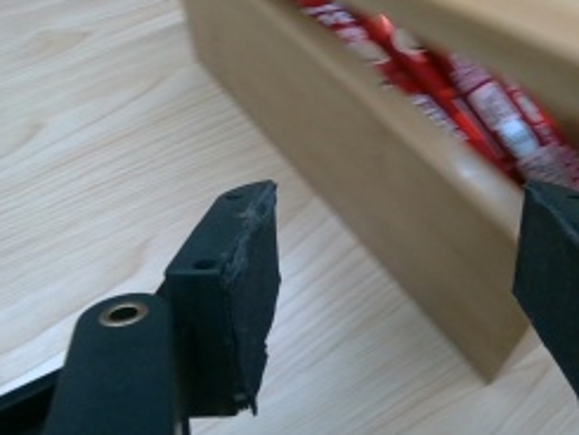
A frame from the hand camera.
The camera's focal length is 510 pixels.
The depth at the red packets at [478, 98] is 18.2 centimeters.
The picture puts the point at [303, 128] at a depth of 20.9 centimeters.
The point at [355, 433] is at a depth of 16.7 centimeters.
